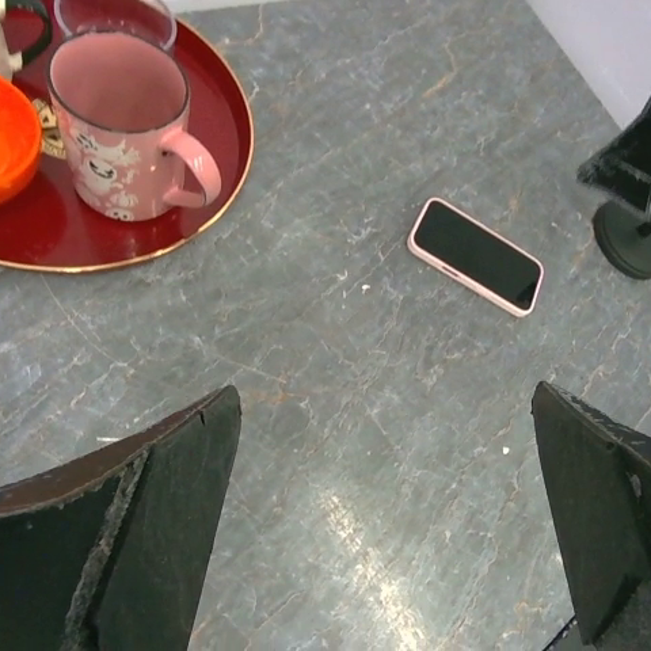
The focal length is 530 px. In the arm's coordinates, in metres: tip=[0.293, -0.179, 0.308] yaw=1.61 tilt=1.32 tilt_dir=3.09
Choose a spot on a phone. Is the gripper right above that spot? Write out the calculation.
Phone: pixel (448, 240)
Where the gripper would land: (258, 503)
Offset right in the image ≈ 0.167 m
Offset up in the image ≈ 0.265 m
Image right, in the arm's axes = (cos(yaw), sin(yaw)) = (cos(1.61), sin(1.61)) = (-0.039, 0.999)
Image up, in the arm's axes = (-sin(yaw), cos(yaw)) = (-0.999, -0.039)
Move = offset right * image right + offset up * image up = 0.167 * (-0.039, 0.999) + 0.265 * (-0.999, -0.039) = (-0.271, 0.156) m
Goal = tip + move = (0.293, -0.179) + (-0.271, 0.156) = (0.022, -0.023) m
Distance to move = sqrt((-0.271)^2 + 0.156^2) = 0.313 m
Lined up (within 0.02 m)? 0.313 >= 0.02, so no
